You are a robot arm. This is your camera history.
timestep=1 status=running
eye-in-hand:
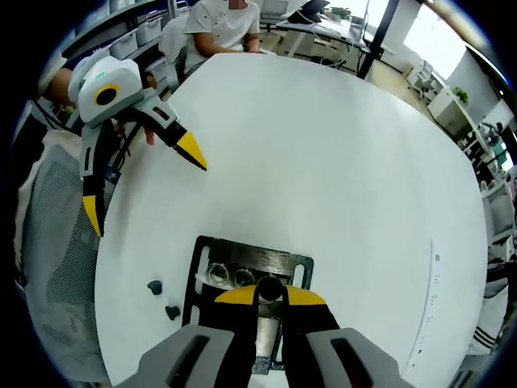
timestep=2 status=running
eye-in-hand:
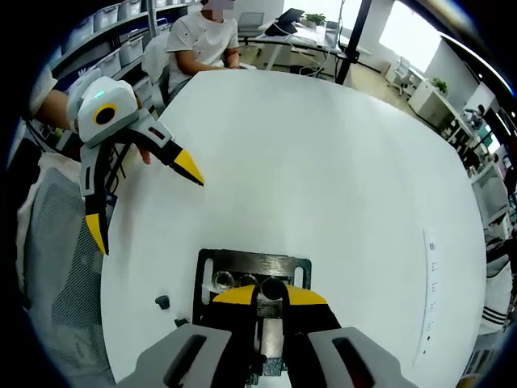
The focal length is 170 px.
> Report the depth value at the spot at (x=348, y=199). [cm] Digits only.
24.5
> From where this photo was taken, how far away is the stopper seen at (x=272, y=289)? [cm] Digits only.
12.0
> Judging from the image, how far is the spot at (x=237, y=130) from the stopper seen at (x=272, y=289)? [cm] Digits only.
26.7
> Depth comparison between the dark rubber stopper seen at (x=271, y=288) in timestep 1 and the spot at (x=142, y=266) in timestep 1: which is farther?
spot at (x=142, y=266) in timestep 1
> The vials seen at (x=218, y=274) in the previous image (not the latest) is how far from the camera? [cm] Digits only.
13.8
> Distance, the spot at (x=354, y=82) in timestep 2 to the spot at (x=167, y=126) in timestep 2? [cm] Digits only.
315.4
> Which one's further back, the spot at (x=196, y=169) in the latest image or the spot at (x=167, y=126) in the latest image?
spot at (x=167, y=126) in the latest image
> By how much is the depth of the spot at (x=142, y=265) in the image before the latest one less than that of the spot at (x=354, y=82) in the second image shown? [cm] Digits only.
189.9
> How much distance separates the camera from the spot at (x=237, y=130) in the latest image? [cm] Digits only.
28.5
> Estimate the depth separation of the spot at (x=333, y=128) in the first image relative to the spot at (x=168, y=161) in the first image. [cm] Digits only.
3.9
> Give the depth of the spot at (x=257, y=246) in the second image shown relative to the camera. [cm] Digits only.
21.0
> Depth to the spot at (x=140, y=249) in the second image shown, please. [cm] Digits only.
19.1
